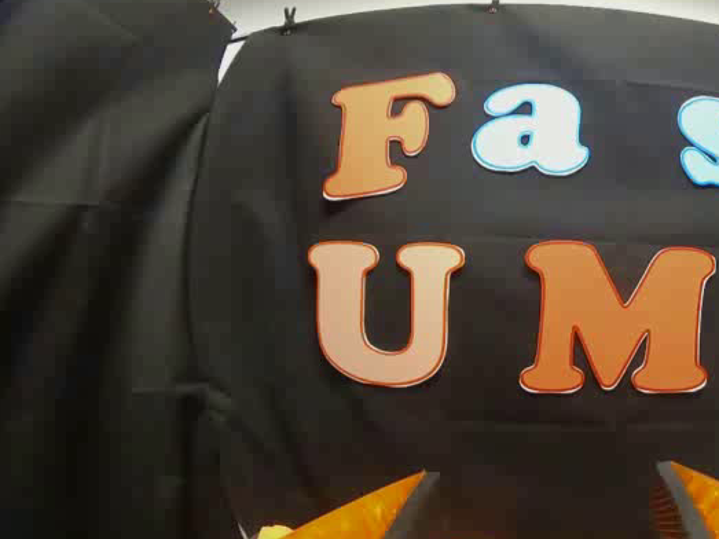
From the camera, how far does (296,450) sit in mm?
933

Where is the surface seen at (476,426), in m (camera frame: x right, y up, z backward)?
(0.205, -0.348, -0.785)

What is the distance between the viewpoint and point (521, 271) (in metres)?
0.78

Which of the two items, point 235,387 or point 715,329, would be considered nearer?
point 715,329

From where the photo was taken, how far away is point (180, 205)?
0.99m

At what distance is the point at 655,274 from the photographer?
68.9 cm

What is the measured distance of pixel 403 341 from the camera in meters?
0.84

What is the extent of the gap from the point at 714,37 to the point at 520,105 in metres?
0.60

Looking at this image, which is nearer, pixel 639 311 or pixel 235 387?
pixel 639 311

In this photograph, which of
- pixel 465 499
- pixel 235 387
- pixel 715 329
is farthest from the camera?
pixel 235 387

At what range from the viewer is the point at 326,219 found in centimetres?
92.6

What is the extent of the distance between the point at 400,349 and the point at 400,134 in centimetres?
50.1

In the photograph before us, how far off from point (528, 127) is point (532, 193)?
0.558 feet

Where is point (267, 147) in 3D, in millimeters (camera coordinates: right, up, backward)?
(-240, 314, -996)

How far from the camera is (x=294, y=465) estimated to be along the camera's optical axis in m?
0.94

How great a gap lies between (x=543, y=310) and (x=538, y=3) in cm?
87.1

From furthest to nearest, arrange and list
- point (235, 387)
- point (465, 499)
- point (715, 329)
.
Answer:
point (235, 387) > point (465, 499) > point (715, 329)

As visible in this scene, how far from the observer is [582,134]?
0.78 metres

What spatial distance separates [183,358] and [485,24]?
1.12 m

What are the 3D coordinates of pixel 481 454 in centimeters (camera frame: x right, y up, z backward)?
(21.1, -41.5, -77.6)

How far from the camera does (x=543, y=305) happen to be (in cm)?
75.5

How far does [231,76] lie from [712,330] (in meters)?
1.36
